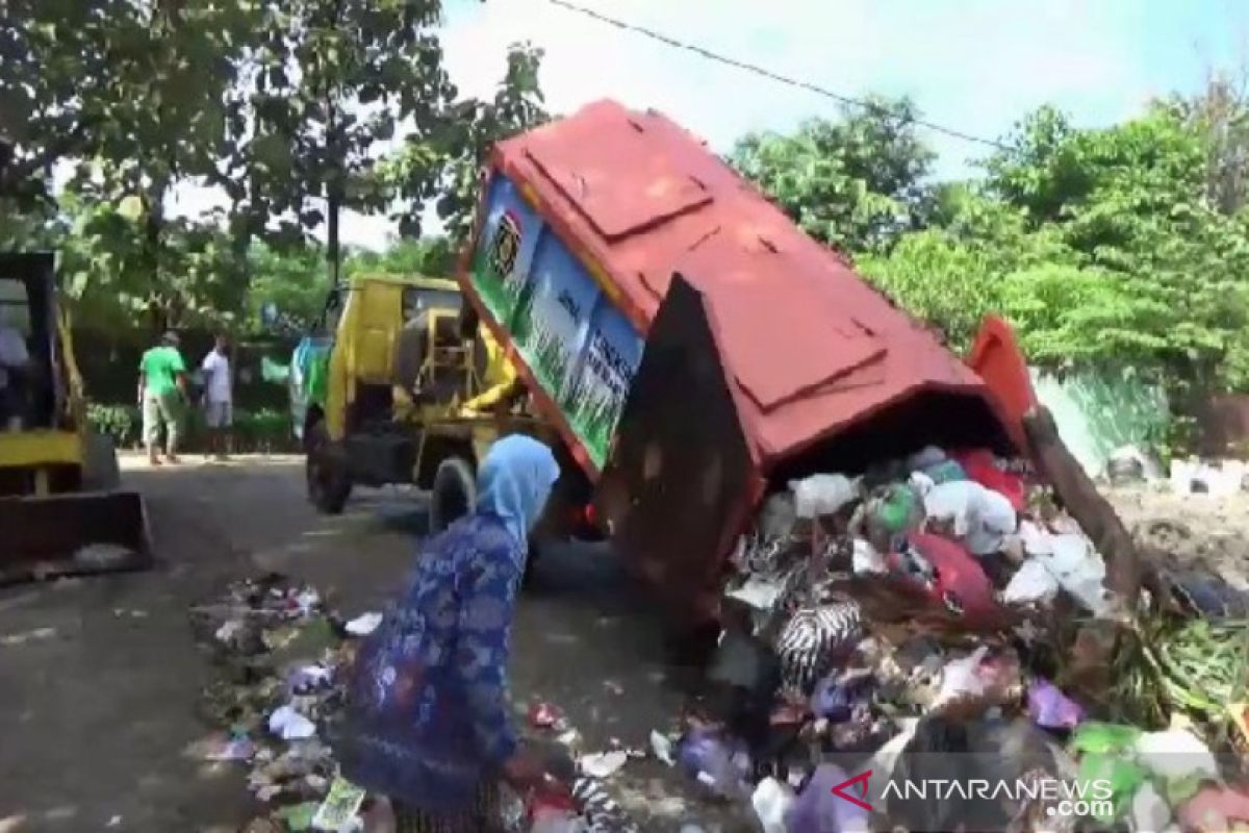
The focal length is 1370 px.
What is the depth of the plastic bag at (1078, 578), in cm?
487.5
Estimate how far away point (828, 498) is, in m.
5.340
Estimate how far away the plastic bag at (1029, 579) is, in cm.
482.4
